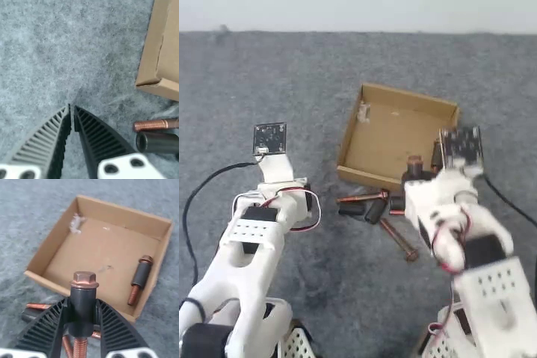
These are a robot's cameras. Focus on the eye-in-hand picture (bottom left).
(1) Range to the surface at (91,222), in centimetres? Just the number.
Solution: 29.7
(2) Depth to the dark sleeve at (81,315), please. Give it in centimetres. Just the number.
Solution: 11.5
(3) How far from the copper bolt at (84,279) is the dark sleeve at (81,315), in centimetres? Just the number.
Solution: 2.4
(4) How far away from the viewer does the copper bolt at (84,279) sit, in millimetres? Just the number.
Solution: 113
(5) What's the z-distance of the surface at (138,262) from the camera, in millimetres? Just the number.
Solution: 252
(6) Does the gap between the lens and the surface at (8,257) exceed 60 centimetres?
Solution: No
